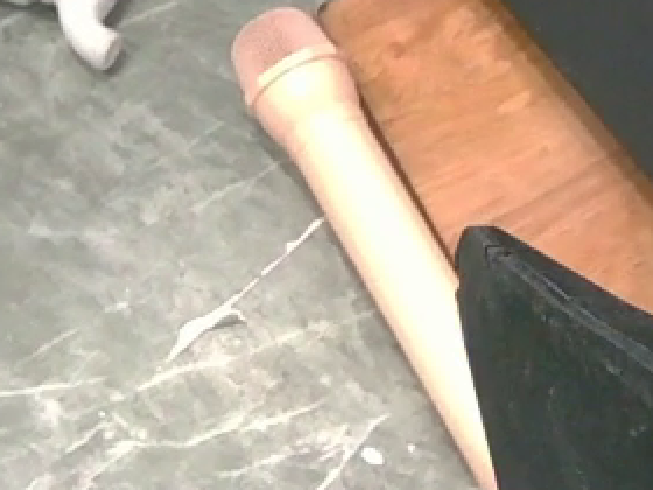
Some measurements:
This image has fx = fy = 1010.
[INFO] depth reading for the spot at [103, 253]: 44.2 cm
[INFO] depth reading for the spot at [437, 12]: 46.8 cm
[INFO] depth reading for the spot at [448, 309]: 40.4 cm
